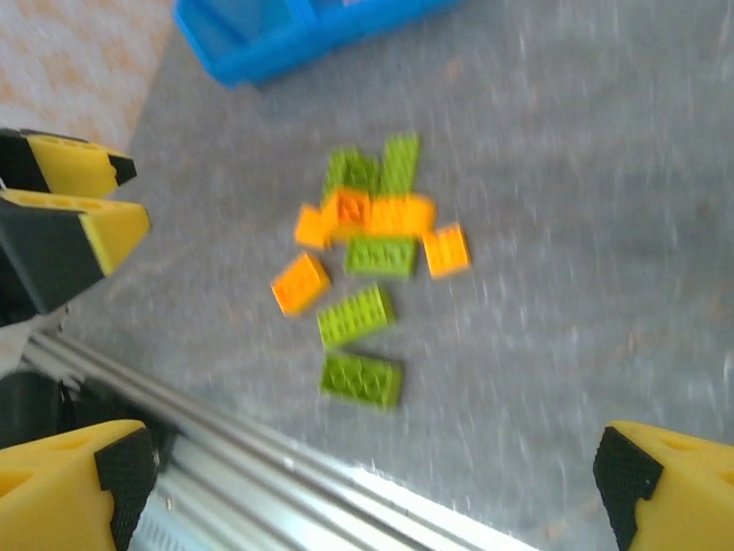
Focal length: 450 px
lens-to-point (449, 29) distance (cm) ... 42
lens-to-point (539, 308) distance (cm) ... 31
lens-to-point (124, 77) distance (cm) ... 76
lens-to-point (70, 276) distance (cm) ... 22
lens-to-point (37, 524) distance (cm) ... 6
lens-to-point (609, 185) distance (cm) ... 31
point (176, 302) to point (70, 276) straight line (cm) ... 32
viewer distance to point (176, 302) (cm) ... 53
